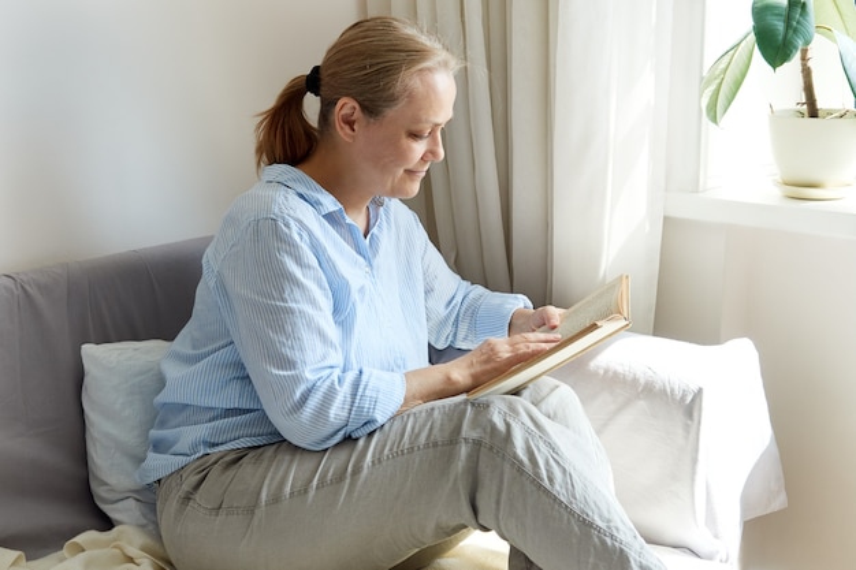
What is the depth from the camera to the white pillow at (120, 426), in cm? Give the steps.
Edges: (125, 341), (114, 524)
True size across the view ≈ 29.0 cm
Size in the image = √((125 − 114)² + (524 − 341)²) = 183 px
Focal length ≈ 1050 px
Distance from the camera = focal length × true size ÷ size in the image = 1050 × 29.0 ÷ 183 = 166.4 cm
